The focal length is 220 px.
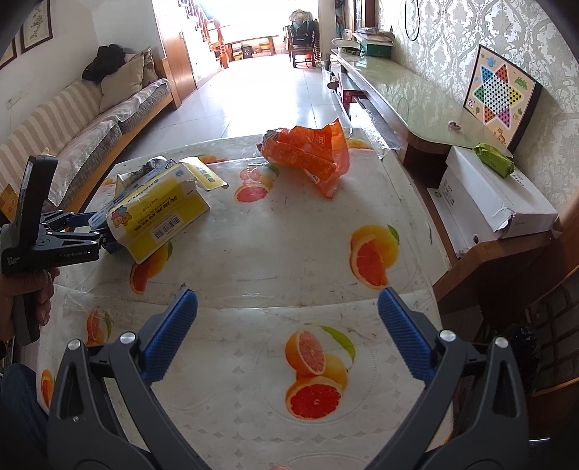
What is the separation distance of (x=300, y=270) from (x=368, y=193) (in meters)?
0.125

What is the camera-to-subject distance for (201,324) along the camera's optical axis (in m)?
0.171

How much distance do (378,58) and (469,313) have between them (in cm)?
150.8

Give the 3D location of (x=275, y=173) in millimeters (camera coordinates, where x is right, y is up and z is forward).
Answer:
(-17, 69, 285)

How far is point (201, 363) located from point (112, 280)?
6.27 inches

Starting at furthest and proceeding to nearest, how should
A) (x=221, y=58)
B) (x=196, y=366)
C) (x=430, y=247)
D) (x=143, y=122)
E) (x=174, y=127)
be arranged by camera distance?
1. (x=221, y=58)
2. (x=174, y=127)
3. (x=143, y=122)
4. (x=430, y=247)
5. (x=196, y=366)

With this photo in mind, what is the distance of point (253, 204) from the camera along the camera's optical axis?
253mm

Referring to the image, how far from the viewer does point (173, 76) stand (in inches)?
65.34

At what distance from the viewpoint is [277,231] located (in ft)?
0.741

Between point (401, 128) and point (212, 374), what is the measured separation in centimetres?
61.5

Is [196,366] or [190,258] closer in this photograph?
[196,366]

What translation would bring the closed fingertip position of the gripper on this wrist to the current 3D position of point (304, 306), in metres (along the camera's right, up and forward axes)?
(0.012, -0.029, 0.046)

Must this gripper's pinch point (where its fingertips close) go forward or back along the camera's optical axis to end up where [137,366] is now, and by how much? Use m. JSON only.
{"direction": "back", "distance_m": 0.079}

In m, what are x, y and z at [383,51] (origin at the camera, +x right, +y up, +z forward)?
(0.650, 1.196, 1.060)

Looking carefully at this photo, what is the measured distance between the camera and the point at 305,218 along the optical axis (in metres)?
0.233

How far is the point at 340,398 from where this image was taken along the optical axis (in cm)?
12.5

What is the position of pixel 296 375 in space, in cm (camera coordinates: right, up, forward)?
(0.6, -11.2, 14.1)

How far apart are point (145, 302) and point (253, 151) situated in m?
0.258

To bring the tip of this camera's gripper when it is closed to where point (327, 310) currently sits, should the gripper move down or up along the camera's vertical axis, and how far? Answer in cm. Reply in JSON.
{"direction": "down", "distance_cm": 3.2}

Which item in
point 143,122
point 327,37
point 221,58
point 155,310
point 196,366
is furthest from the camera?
point 221,58

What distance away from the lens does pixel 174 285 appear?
0.644ft

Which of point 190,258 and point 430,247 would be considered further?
point 430,247

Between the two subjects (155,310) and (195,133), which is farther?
(195,133)

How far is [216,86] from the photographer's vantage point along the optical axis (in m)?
2.174

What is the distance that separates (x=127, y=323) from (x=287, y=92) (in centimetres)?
200.2

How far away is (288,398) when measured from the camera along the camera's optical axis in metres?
0.129

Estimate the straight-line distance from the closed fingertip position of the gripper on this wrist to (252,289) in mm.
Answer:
71
